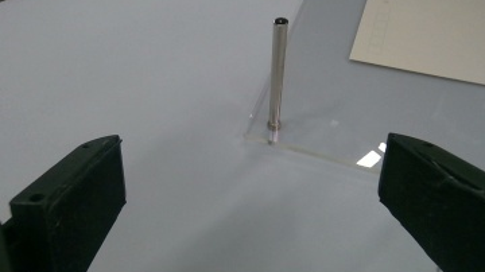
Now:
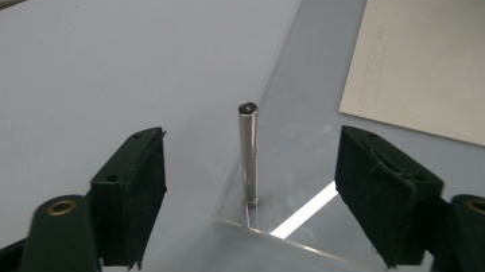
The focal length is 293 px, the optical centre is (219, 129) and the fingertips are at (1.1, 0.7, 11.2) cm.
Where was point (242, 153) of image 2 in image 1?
[272, 69]
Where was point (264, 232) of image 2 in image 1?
[287, 147]
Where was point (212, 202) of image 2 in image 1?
[241, 126]
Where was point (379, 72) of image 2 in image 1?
[385, 29]
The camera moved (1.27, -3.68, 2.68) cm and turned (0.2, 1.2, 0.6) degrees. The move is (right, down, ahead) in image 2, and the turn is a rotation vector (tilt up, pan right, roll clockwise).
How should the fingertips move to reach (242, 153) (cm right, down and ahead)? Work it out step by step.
Match in image 1: (272, 69)
Lens distortion: small
Without the rotation = (272, 69) rotated by (-0.2, -1.2, -0.6) degrees = (265, 70)
Disparity in y = 70 - 153 = -83 px
Pixels from centre = 70 - 129 = -59 px
Depth = (focal length × move down - pixels from centre × move ahead) / disparity = (293 × (-3.68) - (-59) × 2.68) / (-83) = (-1078.24 - (-158.12)) / (-83) = -920.12 / (-83) = 11.1 cm
Right of the camera = (x - centre x) × depth / focal length = (242 - 219) × 11.1 / 293 = 0.9 cm
Down from the camera = (y - centre y) × depth / focal length = (153 - 129) × 11.1 / 293 = 0.9 cm
Offset = (right, down, depth) - fingertips = (0.9, 0.9, 11.1) - (1.1, 0.7, 11.2) = (-0.2, 0.2, -0.1) cm
Between the fingers? yes
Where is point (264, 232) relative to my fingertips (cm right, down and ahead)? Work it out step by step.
Match in image 1: (287, 147)
Lens distortion: small
Without the rotation = (287, 147) rotated by (-0.2, -1.2, -0.6) degrees = (281, 147)
Disparity in y = 147 - 232 = -85 px
Pixels from centre = 147 - 129 = 18 px
Depth = (focal length × move down - pixels from centre × move ahead) / disparity = (293 × (-3.68) - 18 × 2.68) / (-85) = (-1078.24 - 48.24) / (-85) = -1126.48 / (-85) = 13.3 cm
Right of the camera = (x - centre x) × depth / focal length = (264 - 219) × 13.3 / 293 = 2.0 cm
Down from the camera = (y - centre y) × depth / focal length = (232 - 129) × 13.3 / 293 = 4.7 cm
Offset = (right, down, depth) - fingertips = (2.0, 4.7, 13.3) - (1.1, 0.7, 11.2) = (0.9, 4.0, 2.1) cm
Between the fingers? no
